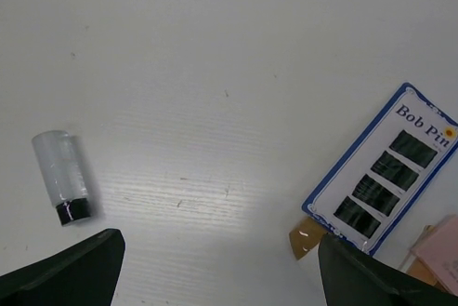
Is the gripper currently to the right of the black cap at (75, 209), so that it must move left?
Yep.

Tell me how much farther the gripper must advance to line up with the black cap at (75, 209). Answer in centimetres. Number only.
13.0

